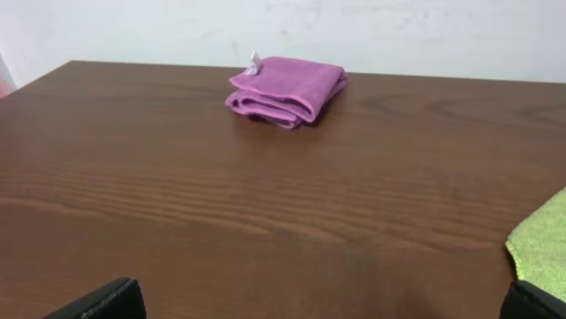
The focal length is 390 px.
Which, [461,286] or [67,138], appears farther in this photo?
[67,138]

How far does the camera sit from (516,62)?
55.5 cm

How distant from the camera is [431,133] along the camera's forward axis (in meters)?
0.444

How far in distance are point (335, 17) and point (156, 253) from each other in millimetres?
441

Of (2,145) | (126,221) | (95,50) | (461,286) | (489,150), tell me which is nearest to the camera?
(461,286)

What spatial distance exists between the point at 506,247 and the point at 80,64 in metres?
0.708

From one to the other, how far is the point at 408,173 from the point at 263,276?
0.183m

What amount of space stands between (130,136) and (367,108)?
29.7 centimetres

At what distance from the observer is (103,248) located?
0.335m

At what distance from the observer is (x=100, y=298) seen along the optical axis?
0.275ft

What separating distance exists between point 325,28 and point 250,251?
414 millimetres

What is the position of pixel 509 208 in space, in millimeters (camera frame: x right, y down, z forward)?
(204, 44, 332)

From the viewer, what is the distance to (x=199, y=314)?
27.5 centimetres

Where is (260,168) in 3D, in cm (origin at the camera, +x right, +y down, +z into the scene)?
(-2.2, 0.9, 41.3)

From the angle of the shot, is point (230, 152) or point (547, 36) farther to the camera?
point (547, 36)

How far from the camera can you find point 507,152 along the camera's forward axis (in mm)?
401

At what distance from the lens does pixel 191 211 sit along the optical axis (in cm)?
36.5

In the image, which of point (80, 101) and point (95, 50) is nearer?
point (80, 101)

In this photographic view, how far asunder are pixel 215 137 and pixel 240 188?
0.353 ft

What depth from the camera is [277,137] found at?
0.461 meters

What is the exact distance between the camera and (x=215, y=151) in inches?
17.55

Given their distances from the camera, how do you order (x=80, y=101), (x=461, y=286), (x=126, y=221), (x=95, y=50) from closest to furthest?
(x=461, y=286) < (x=126, y=221) < (x=80, y=101) < (x=95, y=50)

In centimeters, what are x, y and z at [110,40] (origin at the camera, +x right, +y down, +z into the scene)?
(-30.6, -21.4, 72.8)
